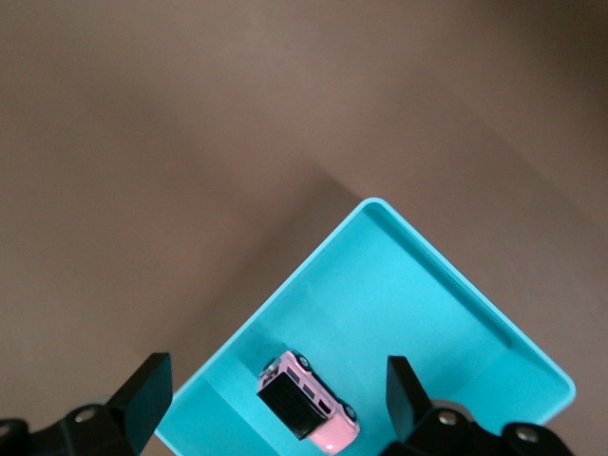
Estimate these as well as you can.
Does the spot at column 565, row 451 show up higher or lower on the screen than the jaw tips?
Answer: lower
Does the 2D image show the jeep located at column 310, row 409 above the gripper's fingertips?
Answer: no
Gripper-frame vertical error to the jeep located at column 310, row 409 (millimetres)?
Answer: down by 154
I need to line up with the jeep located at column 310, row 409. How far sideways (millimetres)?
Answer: right by 17
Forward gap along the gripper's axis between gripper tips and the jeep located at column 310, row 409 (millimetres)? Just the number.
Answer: 204
